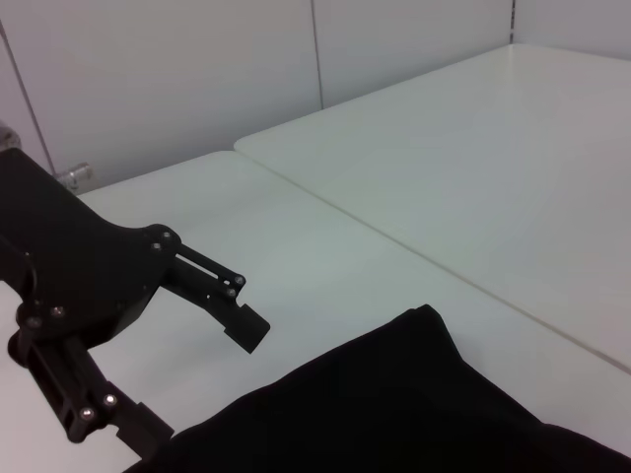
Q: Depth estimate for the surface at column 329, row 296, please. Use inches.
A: roughly 19.1 inches
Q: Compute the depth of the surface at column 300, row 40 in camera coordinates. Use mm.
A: roughly 832 millimeters
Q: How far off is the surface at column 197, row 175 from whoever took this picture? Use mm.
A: roughly 723 millimeters
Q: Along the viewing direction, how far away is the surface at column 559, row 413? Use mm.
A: roughly 362 millimeters
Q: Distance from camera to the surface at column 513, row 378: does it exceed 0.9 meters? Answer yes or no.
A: no
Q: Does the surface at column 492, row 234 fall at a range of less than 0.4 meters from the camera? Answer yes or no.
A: no
